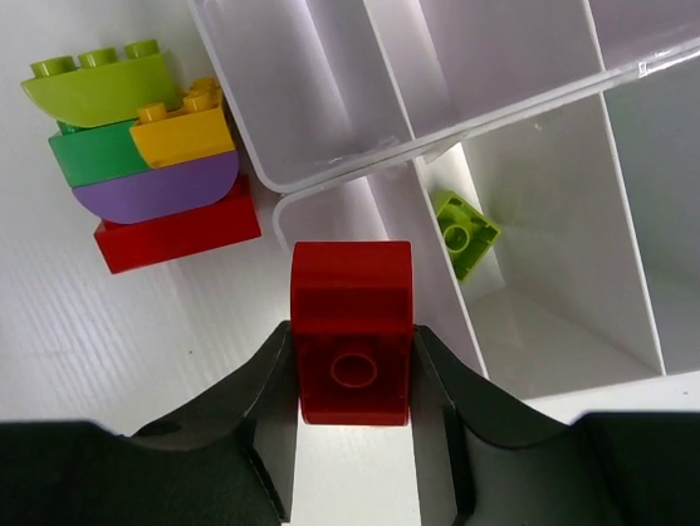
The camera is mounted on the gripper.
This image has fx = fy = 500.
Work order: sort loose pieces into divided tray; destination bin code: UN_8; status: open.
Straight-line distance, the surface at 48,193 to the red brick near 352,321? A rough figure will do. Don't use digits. Seventeen centimetres
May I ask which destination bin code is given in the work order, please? The destination bin code is UN_8.
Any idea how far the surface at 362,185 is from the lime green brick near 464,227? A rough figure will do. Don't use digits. Five centimetres
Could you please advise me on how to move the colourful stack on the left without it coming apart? Hold it by its lowest piece and lift it slowly, keeping it level so the upper pieces stay attached.
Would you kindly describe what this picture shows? A gripper holds a red toy brick above a pale surface, with a stack of colourful toy bricks on the left and white divided trays on the right, one of which has a lime green brick inside.
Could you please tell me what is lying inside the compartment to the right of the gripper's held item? It is a small lime green toy brick.
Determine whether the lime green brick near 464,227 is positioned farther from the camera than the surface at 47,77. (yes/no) Yes
